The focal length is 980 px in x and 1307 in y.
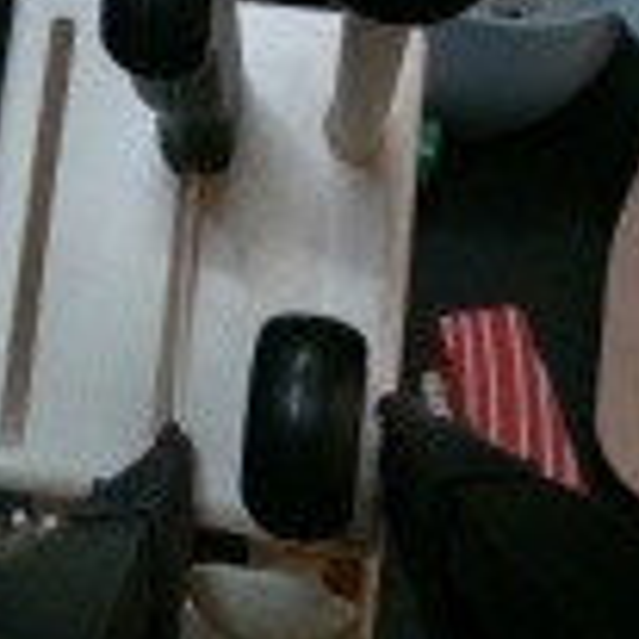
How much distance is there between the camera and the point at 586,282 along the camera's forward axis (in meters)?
0.34

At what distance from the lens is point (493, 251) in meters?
0.34

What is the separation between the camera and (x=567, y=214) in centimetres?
35.7

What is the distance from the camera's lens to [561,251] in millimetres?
347

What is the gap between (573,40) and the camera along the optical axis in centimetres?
33.5

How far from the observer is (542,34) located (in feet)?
1.08

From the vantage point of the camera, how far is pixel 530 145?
37.4 cm

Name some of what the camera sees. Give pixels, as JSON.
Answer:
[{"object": "tan box", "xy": [65, 195]}]

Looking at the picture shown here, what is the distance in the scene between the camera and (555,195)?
36.2cm
